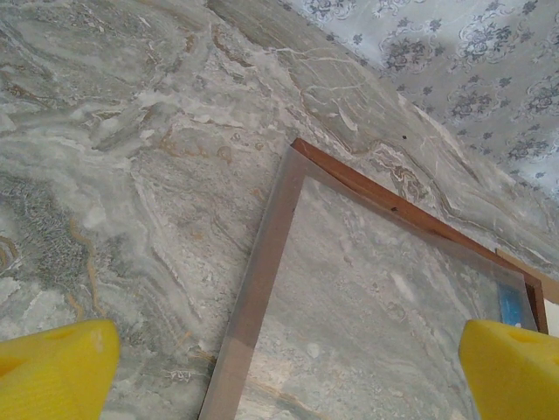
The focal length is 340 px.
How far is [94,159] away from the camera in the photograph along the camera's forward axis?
0.231 meters

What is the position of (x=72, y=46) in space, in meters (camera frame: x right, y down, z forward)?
(-0.159, -0.122, 0.254)

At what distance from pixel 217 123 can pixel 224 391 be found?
7.96 inches

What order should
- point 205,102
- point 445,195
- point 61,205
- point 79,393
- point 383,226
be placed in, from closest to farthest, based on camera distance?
point 79,393 → point 61,205 → point 205,102 → point 383,226 → point 445,195

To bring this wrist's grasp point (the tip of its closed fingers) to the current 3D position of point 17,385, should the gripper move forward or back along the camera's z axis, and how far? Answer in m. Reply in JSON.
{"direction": "back", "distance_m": 0.032}

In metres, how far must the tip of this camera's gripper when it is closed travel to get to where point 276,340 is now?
0.161

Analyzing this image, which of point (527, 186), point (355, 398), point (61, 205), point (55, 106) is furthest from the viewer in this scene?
point (527, 186)

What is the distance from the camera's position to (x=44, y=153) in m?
0.218

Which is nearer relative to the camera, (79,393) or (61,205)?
(79,393)

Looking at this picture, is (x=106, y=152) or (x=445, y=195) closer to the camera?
(x=106, y=152)

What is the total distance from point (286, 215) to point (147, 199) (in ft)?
0.358

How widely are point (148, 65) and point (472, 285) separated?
382 millimetres

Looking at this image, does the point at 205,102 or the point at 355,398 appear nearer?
the point at 355,398

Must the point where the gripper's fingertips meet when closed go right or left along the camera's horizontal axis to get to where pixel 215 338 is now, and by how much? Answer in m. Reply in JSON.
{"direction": "left", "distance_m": 0.046}

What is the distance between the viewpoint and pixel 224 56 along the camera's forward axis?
1.058ft

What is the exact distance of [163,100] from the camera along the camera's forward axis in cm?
27.4

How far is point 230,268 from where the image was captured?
247 mm

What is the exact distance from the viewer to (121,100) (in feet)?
0.842

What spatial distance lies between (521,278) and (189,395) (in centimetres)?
38.7

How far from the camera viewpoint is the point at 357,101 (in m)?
0.393

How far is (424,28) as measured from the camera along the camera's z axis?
15.12 inches

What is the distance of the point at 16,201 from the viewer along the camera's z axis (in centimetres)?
20.1

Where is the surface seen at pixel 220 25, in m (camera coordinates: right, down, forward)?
(-0.062, -0.181, 0.335)

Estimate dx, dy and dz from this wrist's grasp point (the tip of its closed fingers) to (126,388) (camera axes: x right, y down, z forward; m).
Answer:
(-0.091, 0.065, 0.099)

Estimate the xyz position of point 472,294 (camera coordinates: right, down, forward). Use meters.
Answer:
(0.199, 0.089, 0.360)

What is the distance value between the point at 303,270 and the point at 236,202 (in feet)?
0.250

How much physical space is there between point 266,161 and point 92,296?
0.549 feet
